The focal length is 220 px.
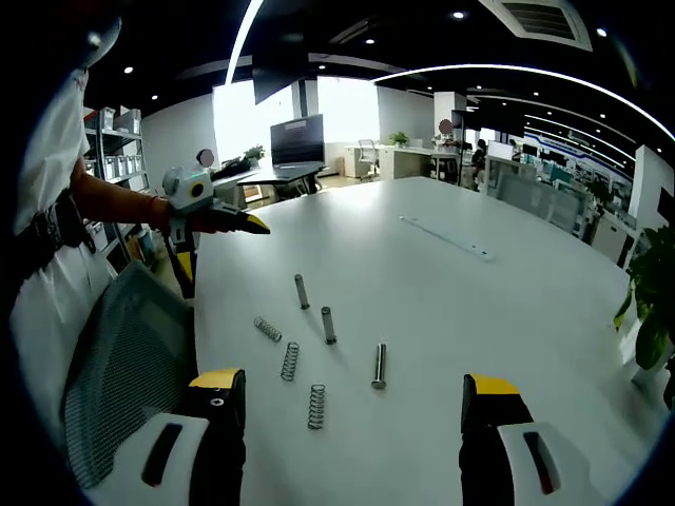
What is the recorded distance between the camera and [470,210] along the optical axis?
0.706 meters

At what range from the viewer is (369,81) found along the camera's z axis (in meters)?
3.792

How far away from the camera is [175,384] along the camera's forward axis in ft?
0.680

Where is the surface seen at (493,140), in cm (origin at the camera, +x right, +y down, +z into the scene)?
(186.2, -164.8, 206.1)

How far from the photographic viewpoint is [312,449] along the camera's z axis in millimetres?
168

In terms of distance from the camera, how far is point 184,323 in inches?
12.59

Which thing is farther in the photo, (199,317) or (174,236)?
(199,317)

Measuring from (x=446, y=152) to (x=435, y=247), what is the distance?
13.754ft

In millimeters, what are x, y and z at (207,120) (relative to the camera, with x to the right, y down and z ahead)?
(-2484, -2642, 2728)

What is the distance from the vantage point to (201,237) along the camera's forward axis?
0.615m

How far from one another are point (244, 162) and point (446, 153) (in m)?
3.383

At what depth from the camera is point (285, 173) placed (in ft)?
2.872

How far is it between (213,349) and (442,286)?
1.270 feet

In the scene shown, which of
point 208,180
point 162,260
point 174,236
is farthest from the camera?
point 162,260

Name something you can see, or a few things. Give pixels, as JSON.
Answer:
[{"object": "grey mesh chair", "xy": [117, 359]}]

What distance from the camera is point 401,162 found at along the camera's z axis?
3.564 m

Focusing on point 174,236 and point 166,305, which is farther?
point 166,305

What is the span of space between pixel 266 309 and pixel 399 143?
15.042 feet
